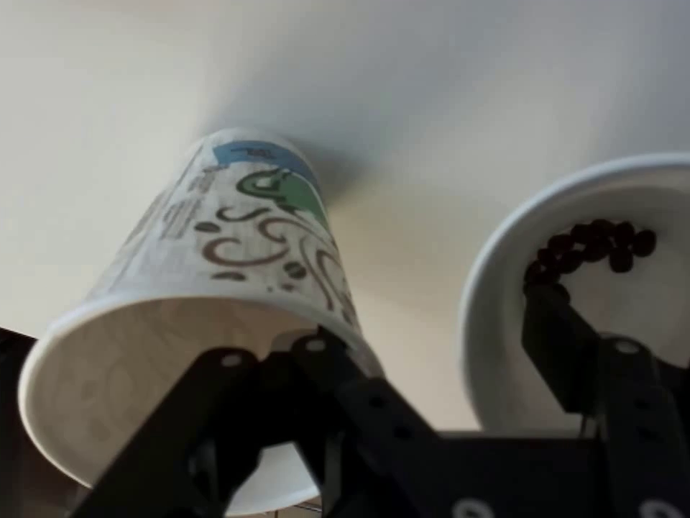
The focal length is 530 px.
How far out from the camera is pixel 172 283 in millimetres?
114

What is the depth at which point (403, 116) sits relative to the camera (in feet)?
0.660

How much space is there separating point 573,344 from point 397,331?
5.23 inches

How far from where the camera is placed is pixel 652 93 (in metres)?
0.190

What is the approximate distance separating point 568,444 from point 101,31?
199 millimetres

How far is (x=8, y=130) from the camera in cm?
21.7

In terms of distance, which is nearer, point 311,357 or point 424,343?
point 311,357

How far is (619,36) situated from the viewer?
18.0cm

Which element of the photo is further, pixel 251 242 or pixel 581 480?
pixel 251 242

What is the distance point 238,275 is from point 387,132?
10.8 centimetres

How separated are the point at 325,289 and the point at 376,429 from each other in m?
0.050

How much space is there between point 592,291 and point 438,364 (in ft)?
0.270

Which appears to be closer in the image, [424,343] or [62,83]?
[62,83]

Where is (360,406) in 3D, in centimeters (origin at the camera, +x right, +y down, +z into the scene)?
(0.3, 2.6, 9.4)

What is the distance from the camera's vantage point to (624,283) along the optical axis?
0.229 m

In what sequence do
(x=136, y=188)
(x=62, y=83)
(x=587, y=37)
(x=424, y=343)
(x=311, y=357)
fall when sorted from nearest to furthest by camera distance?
1. (x=311, y=357)
2. (x=587, y=37)
3. (x=62, y=83)
4. (x=136, y=188)
5. (x=424, y=343)

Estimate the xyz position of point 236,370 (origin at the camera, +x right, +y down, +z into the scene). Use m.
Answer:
(-0.023, 0.024, 0.111)

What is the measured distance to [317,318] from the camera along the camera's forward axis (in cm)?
12.3

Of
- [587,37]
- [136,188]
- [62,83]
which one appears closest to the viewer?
[587,37]

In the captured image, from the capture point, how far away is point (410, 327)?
0.852 feet

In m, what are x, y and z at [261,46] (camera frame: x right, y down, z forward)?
(-0.030, -0.077, 0.190)

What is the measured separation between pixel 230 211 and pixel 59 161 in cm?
12.3

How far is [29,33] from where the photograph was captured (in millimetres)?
194
